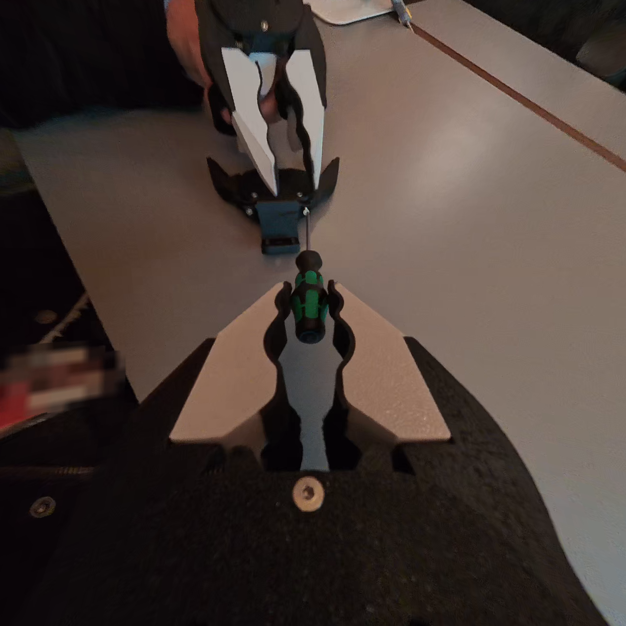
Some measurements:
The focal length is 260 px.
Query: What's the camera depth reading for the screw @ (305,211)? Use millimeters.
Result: 249 mm.
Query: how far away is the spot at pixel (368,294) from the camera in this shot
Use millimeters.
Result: 237 mm.
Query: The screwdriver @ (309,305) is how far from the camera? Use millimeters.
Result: 131 mm.
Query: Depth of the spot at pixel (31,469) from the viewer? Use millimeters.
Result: 163 mm.
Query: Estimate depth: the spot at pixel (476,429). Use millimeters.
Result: 65 mm.
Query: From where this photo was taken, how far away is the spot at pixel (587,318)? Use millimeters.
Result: 243 mm.
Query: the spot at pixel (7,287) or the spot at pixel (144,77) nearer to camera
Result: The spot at pixel (7,287).
